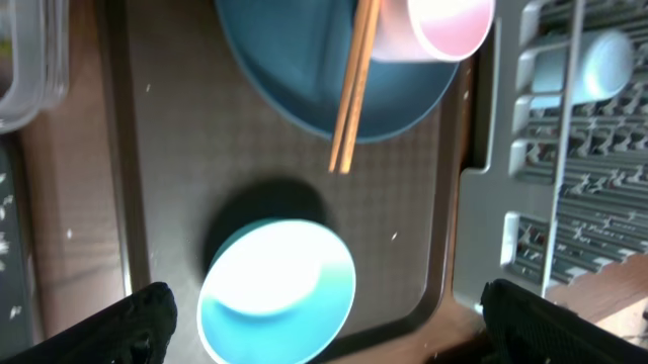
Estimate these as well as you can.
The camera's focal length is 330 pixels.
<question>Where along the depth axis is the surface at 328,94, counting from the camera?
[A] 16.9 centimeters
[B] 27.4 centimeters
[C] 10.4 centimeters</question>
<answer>B</answer>
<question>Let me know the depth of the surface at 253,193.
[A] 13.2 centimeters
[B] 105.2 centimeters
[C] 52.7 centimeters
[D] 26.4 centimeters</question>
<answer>D</answer>
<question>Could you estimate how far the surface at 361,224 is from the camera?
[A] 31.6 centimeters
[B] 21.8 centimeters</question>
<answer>A</answer>
